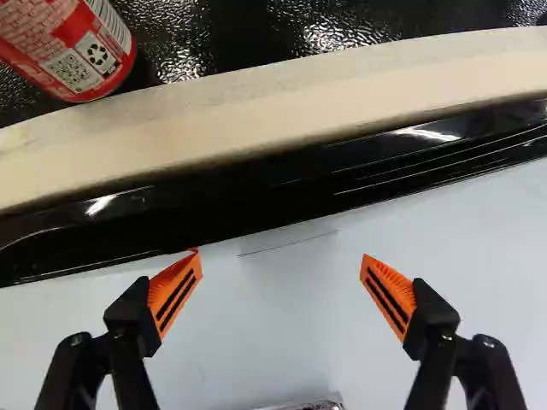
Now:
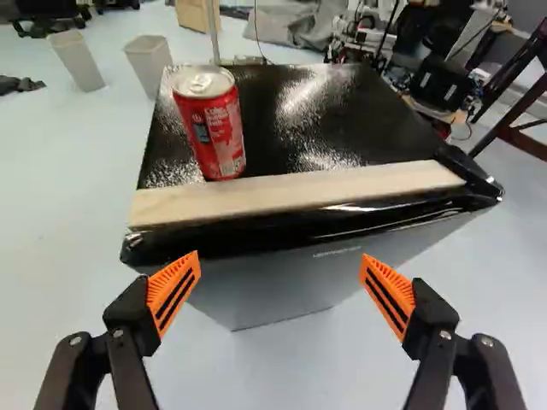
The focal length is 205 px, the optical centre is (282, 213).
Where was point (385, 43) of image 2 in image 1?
out of view
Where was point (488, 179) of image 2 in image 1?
out of view
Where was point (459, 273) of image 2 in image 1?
[484, 189]
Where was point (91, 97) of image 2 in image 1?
out of view
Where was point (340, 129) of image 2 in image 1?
out of view
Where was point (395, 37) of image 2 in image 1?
out of view
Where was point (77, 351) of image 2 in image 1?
on the gripper
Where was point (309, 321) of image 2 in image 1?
[314, 244]
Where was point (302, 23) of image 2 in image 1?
out of view
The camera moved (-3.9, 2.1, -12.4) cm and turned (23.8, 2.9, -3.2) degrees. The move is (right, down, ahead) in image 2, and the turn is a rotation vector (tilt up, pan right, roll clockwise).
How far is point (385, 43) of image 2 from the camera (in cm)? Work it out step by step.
In image 1: out of view, so can't triangulate
Depth by eye ≈ 179.8 cm
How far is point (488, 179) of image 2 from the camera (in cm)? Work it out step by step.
In image 1: out of view, so can't triangulate
Depth by eye ≈ 27.7 cm
